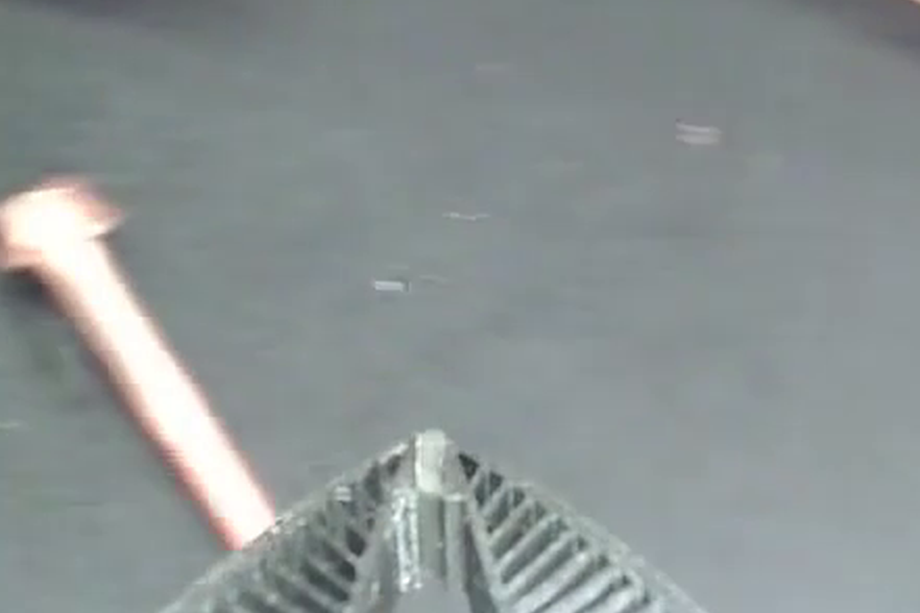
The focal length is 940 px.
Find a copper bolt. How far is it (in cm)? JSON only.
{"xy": [132, 374], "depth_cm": 17.7}
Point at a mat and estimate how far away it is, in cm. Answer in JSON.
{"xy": [772, 374], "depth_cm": 24.8}
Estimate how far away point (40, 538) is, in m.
0.179
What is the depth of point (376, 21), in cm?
19.9
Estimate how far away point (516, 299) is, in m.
0.216
